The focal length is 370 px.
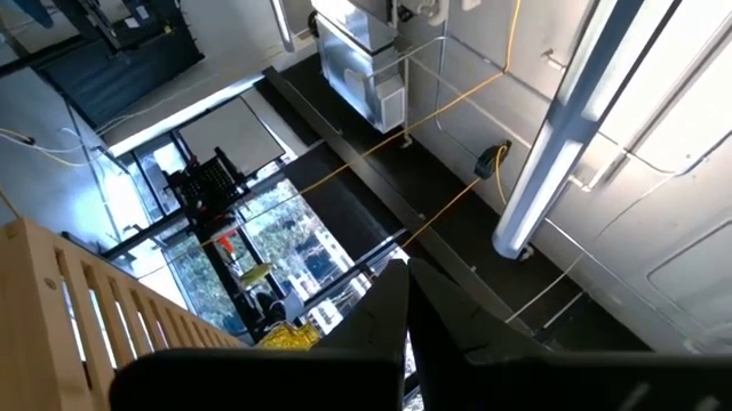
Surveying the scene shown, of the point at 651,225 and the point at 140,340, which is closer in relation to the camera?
the point at 140,340

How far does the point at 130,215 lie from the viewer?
11.443ft

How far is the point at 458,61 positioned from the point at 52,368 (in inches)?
129.64

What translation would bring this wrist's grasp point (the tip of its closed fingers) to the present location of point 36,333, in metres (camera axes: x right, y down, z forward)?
(-0.190, 0.048, 0.088)

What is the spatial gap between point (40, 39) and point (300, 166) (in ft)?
7.71

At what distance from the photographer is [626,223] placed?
2.59 m

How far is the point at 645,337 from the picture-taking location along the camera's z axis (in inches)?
116.96

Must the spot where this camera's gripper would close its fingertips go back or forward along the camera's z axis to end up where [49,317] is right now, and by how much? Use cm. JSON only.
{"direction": "forward", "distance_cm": 9.6}

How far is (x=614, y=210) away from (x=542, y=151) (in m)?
1.04

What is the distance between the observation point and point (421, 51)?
11.056 feet

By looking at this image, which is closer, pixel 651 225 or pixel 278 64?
pixel 651 225

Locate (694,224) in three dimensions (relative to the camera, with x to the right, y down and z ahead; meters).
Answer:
(1.984, 0.092, 2.232)

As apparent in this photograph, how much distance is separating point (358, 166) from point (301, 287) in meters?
1.39

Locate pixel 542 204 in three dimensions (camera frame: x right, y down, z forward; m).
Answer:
(1.123, -0.028, 2.391)

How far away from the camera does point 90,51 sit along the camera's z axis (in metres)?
3.22

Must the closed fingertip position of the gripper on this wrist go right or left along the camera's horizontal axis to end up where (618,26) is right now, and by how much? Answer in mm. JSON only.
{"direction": "right", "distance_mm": 912}

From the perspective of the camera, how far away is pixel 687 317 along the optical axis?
258.1 cm

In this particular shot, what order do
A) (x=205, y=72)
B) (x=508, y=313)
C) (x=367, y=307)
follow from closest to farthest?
(x=367, y=307) < (x=508, y=313) < (x=205, y=72)

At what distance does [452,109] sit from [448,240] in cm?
123.7

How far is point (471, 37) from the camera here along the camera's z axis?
284.6cm

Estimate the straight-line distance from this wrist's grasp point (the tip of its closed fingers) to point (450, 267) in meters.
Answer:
3.45

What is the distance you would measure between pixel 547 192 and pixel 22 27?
403.7 centimetres

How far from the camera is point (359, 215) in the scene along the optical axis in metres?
3.79

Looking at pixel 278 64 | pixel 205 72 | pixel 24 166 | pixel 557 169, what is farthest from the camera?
pixel 278 64

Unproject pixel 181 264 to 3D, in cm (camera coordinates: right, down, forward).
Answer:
(-171.4, 50.3, 335.8)

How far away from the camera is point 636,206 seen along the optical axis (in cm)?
246.6

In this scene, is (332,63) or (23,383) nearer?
(23,383)
